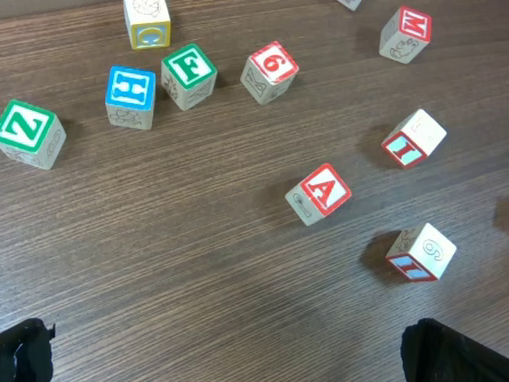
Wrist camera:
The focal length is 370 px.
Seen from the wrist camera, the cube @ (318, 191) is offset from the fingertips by 6cm to the right.
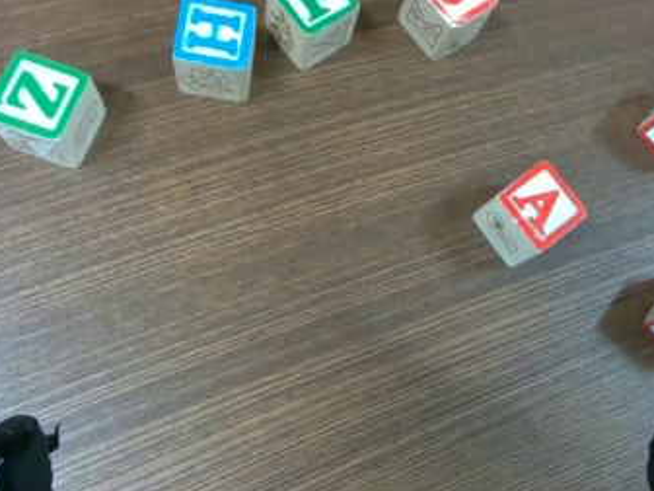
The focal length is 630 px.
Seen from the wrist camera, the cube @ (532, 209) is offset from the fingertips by 7cm to the right.
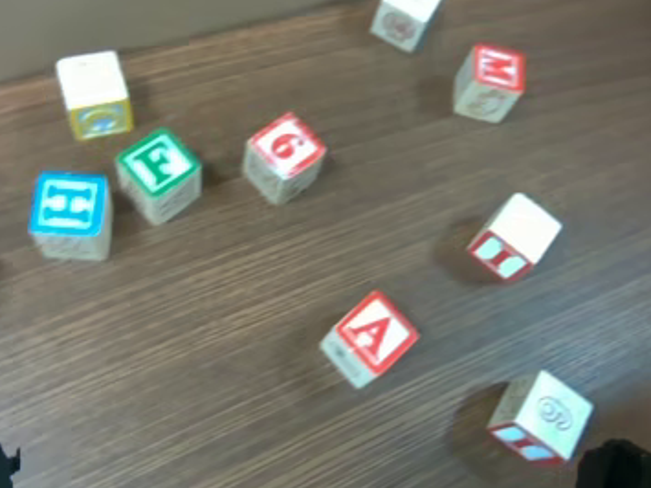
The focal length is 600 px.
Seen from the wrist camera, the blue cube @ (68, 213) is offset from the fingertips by 11cm to the left.
